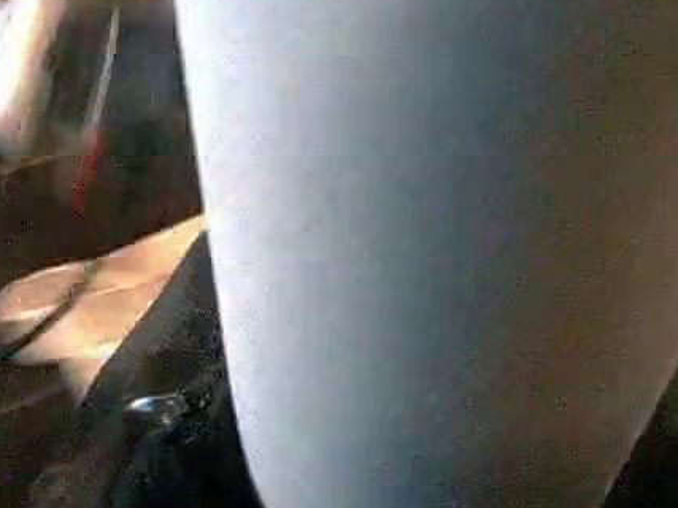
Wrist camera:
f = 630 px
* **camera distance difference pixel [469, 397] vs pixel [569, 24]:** 2.1 cm
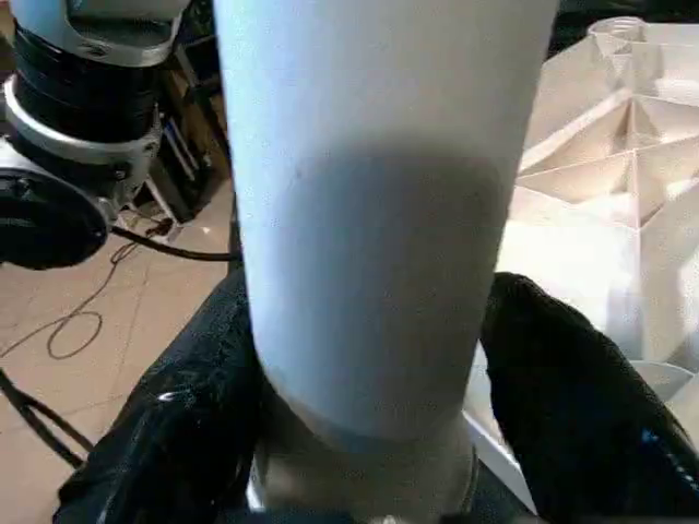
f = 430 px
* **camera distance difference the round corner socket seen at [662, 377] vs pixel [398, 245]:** 16.6 cm
